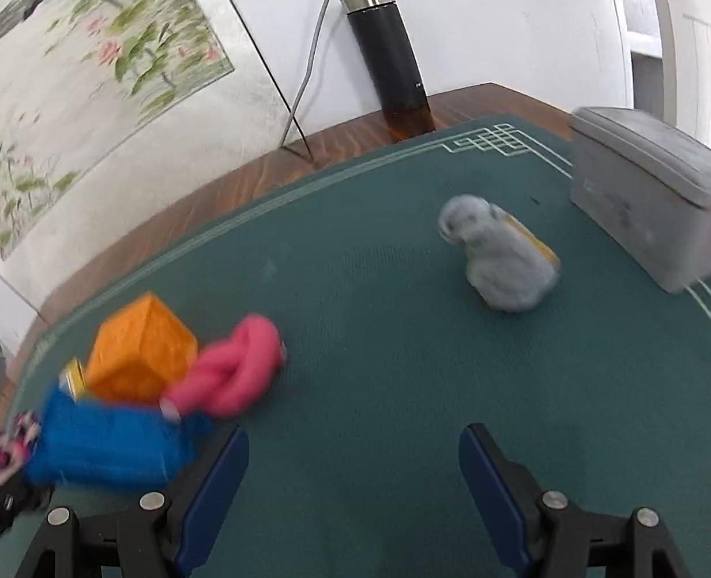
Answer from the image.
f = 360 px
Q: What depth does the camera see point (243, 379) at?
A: About 168 mm.
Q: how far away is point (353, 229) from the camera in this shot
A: That's 267 mm.
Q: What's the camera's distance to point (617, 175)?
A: About 153 mm from the camera.
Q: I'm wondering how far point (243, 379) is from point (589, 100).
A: Best guess: 730 mm.
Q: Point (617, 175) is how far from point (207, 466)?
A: About 232 mm, straight-line.
